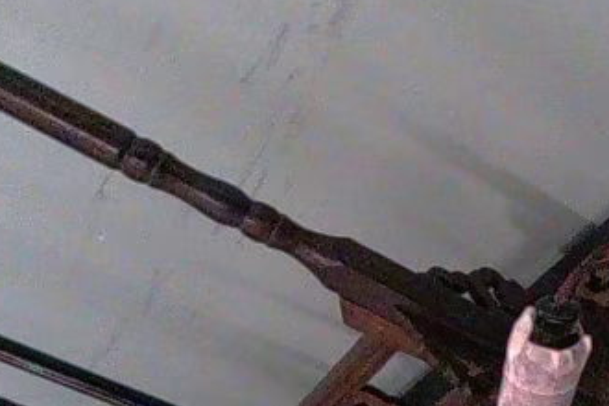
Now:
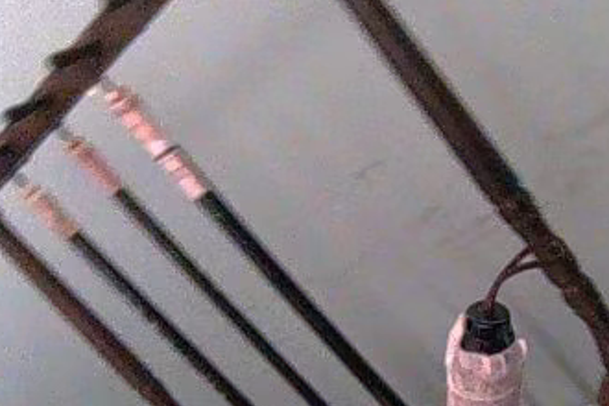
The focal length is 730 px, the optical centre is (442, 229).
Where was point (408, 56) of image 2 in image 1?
out of view
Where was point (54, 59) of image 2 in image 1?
out of view
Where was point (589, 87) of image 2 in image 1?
[250, 12]
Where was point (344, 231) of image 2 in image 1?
[122, 259]
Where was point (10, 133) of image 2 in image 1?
out of view
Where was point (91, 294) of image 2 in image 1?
out of view
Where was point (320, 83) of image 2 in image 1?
[4, 121]
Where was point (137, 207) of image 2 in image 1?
out of view
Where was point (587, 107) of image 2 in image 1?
[261, 34]
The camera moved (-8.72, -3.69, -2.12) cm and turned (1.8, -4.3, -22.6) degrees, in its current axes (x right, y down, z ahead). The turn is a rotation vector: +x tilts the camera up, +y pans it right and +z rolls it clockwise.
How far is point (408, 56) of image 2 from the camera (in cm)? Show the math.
Match in image 1: out of view, so can't triangulate
Estimated depth ≈ 23.0 cm
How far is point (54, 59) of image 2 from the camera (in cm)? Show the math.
Match in image 1: out of view, so can't triangulate
Estimated depth ≈ 25.7 cm
